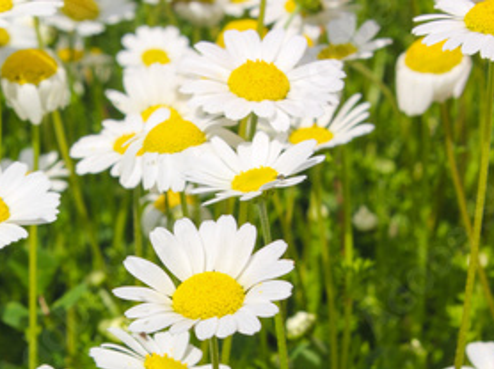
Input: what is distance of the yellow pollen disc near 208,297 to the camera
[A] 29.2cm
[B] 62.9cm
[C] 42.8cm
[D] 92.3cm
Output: A
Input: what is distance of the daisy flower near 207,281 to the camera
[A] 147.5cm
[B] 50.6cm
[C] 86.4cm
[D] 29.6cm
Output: D
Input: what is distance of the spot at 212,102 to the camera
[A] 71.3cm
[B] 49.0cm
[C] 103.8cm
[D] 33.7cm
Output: D
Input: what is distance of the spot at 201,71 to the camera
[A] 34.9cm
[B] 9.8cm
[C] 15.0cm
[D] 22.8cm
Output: A
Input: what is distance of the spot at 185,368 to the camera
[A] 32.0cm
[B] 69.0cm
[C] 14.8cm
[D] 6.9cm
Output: A
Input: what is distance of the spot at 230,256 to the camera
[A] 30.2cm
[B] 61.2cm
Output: A
